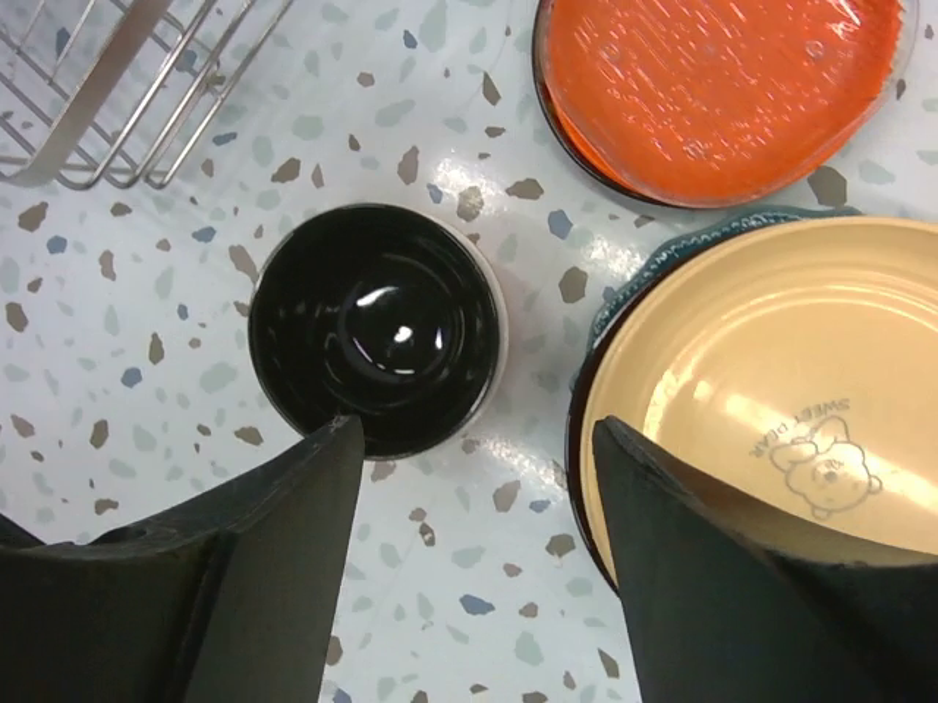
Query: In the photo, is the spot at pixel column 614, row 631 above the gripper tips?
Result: No.
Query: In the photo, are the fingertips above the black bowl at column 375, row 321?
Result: No.
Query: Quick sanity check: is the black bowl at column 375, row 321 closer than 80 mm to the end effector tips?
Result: No.
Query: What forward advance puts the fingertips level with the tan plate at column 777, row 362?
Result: Approximately 74 mm.
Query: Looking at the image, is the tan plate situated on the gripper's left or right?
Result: Right.
